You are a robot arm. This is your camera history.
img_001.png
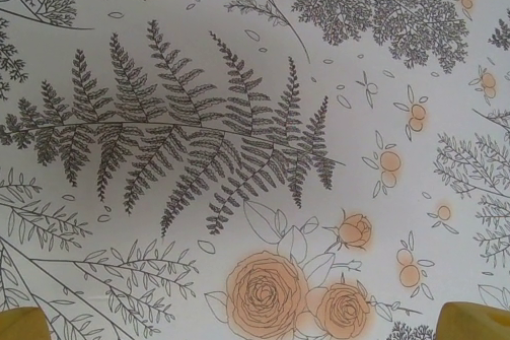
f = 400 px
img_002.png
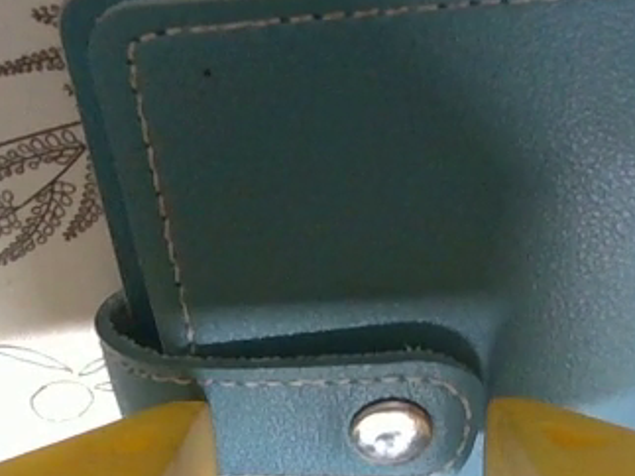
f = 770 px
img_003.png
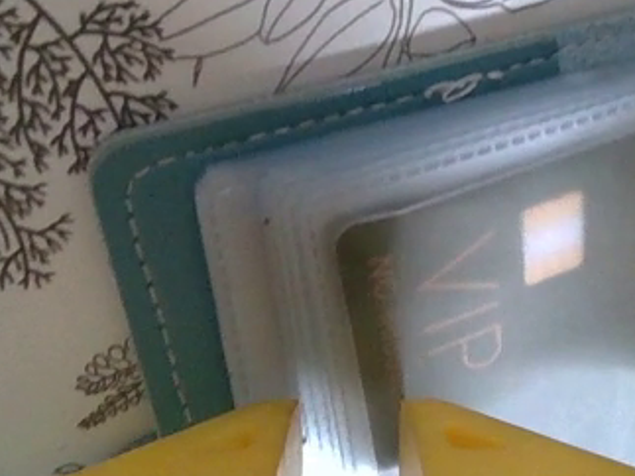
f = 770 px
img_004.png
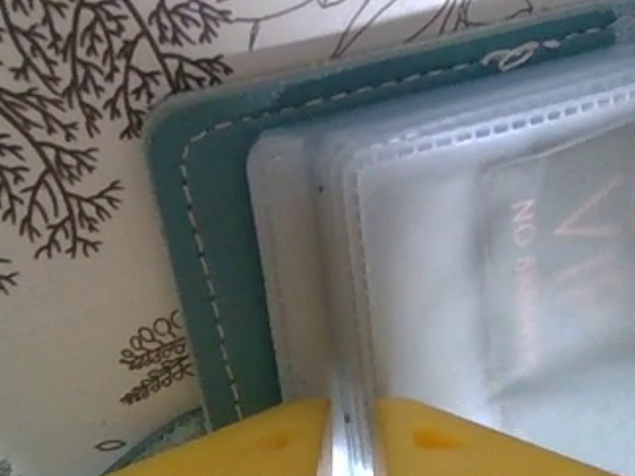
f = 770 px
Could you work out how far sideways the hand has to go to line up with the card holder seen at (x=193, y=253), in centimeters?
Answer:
1.7 to the left
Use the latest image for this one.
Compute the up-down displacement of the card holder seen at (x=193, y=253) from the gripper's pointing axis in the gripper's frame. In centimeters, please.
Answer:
2.6 up
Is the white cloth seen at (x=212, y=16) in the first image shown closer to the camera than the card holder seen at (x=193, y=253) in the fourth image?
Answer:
Nope
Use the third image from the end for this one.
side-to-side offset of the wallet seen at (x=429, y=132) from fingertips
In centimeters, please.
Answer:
0.8 to the right
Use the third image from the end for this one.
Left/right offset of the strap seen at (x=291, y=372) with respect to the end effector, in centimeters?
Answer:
0.7 to the left
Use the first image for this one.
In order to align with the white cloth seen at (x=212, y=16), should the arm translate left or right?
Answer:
left
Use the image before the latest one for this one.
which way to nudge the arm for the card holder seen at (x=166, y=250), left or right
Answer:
left
